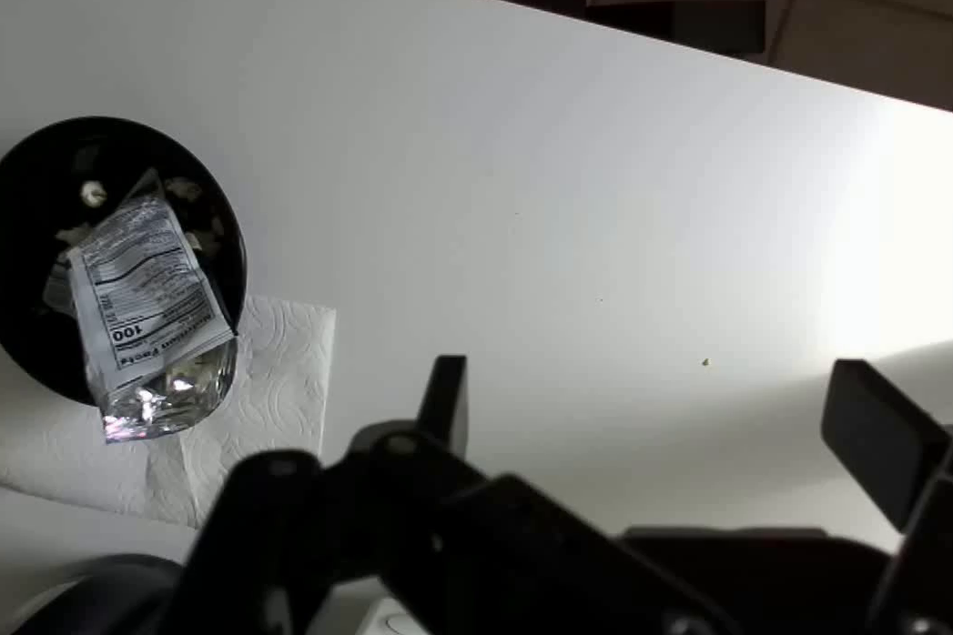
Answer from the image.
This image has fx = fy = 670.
> For a 2.5in opening, is the crinkled black-and-silver foil packet narrow enough? Yes or no?
no
> How far is the round black bowl at x=15, y=261 away from the crinkled black-and-silver foil packet at x=150, y=295, in inches?
~4.8in
